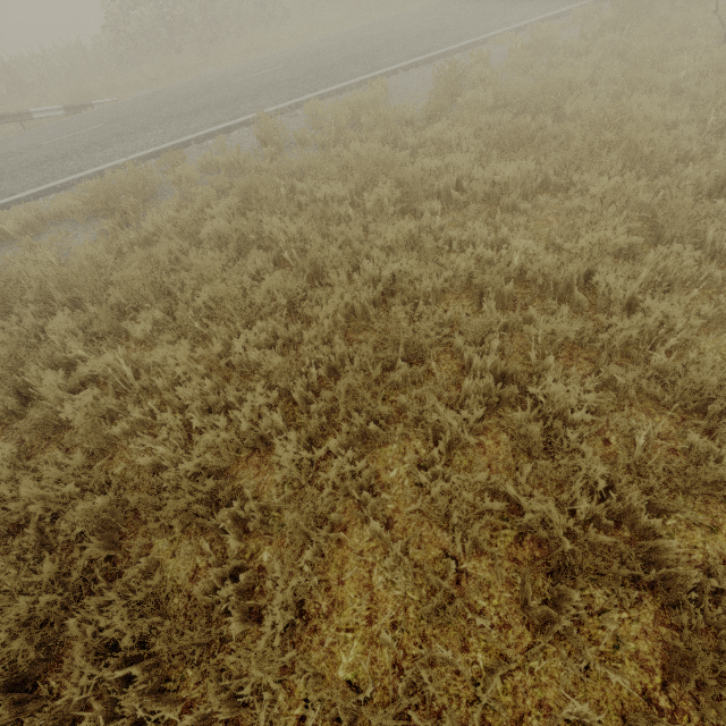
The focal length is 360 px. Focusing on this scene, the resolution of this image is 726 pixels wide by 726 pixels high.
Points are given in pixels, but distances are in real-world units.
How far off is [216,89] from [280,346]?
1168cm

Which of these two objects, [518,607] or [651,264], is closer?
[518,607]

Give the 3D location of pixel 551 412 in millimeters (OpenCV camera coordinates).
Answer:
(1539, 402, 2957)

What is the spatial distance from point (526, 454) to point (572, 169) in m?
4.40

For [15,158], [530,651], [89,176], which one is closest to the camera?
[530,651]

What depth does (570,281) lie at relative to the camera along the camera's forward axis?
3.82 meters

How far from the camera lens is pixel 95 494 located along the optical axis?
311cm

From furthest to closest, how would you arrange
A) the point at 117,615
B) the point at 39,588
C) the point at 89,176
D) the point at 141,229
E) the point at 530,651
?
the point at 89,176 → the point at 141,229 → the point at 39,588 → the point at 117,615 → the point at 530,651

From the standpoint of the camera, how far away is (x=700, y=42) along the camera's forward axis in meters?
7.02

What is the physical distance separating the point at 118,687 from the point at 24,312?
470 cm

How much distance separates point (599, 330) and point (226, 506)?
384 centimetres

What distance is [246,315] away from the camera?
4.23m

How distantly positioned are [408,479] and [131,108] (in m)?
14.7

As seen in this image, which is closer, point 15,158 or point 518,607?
point 518,607

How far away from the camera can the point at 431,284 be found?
395cm

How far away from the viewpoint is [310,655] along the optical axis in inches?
93.1

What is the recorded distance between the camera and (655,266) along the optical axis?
362cm

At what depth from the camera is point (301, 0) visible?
62.3 ft

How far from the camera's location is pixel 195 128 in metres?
9.21

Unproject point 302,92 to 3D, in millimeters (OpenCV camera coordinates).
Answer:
(-1621, -7226, 9695)

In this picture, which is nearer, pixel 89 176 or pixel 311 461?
pixel 311 461

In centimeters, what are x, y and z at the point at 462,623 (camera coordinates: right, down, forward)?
(64, 168, 234)

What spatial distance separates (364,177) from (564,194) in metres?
2.96
